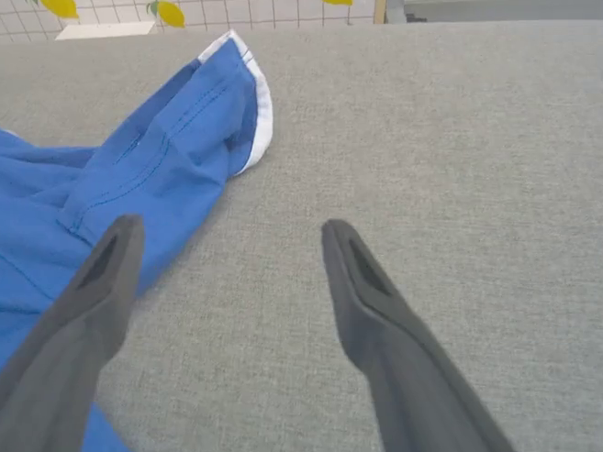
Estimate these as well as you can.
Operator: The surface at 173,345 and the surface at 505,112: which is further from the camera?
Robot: The surface at 505,112.
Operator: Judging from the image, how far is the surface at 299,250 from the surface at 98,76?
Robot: 257 mm.
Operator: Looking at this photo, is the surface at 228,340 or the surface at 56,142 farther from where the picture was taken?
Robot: The surface at 56,142.
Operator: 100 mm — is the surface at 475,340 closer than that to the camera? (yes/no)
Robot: No.
